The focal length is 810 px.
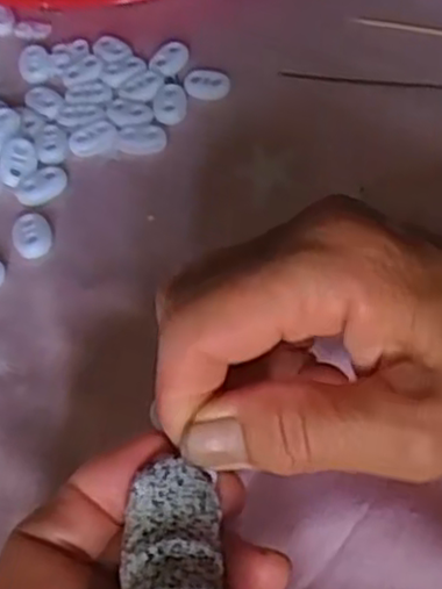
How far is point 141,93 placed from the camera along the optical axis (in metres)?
0.38

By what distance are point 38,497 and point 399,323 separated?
0.14m

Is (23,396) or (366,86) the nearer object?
(23,396)

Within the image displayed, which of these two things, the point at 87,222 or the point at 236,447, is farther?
the point at 87,222

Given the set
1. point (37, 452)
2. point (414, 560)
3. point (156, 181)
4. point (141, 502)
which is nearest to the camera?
point (141, 502)

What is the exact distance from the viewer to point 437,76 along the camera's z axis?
374mm

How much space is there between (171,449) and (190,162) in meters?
0.17

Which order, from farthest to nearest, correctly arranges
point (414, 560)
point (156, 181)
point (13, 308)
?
point (156, 181) > point (13, 308) > point (414, 560)

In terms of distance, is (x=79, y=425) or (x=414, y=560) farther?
(x=79, y=425)

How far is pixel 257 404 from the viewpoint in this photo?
8.01 inches

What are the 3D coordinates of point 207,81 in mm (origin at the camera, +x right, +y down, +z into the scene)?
(-6, -100, 382)

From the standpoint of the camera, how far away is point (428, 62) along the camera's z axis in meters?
0.38

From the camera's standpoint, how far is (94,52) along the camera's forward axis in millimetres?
402

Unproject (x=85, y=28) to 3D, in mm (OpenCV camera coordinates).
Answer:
(-66, -131, 410)

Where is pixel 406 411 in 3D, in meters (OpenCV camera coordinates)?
(0.046, 0.029, 0.193)

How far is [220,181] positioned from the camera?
346 millimetres

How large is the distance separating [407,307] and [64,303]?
0.16 meters

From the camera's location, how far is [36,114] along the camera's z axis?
38.1cm

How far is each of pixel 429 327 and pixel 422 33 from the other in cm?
24.5

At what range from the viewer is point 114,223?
0.34m

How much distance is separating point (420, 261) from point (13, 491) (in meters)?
0.15

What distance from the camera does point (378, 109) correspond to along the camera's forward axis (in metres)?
0.37
